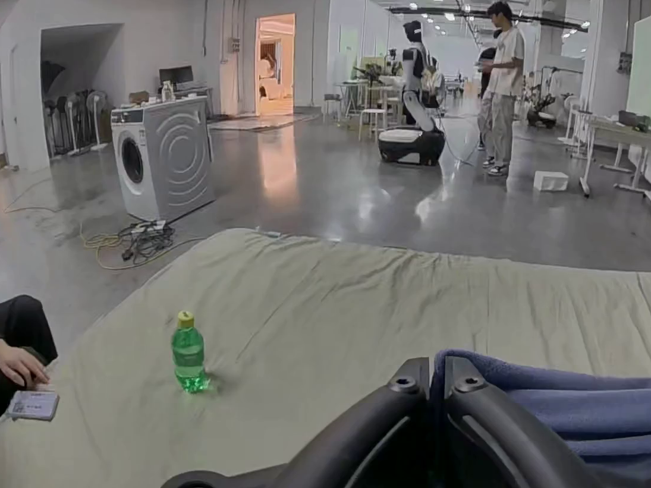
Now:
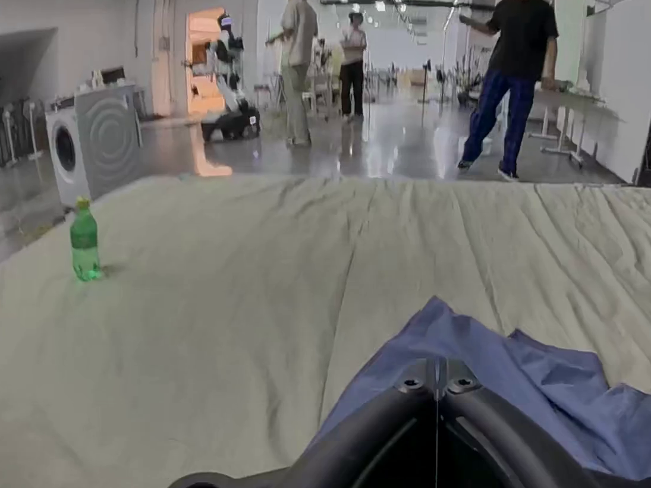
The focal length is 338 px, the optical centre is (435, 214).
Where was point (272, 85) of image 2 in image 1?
[342, 94]
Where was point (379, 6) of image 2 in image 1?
[448, 16]
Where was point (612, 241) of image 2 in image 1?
out of view
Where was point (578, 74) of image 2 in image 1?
out of view
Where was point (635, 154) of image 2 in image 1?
out of view
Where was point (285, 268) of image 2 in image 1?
hidden
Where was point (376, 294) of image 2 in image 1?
hidden
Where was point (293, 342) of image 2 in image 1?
out of view
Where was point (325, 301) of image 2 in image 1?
hidden
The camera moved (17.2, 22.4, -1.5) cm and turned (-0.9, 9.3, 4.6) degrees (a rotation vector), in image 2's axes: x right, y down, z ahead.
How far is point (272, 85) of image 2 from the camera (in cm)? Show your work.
In image 1: (342, 94)
Lens distortion: too large to triangulate
Depth ≈ 569.6 cm
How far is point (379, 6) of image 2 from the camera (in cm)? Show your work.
In image 1: (448, 16)
Lens distortion: too large to triangulate
Depth ≈ 652.9 cm
